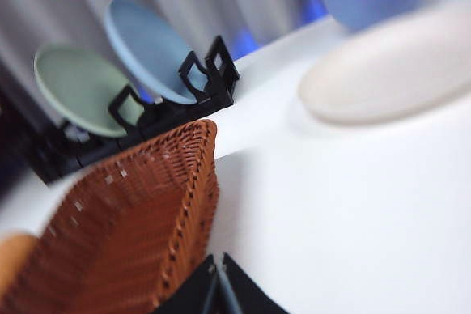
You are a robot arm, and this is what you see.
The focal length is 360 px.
gripper line-up move for the white plate at [390, 68] (inches; use signs: + is right and down): [7, -2]
the white plate at [390, 68] approach depth from the jaw tips (inches): 12
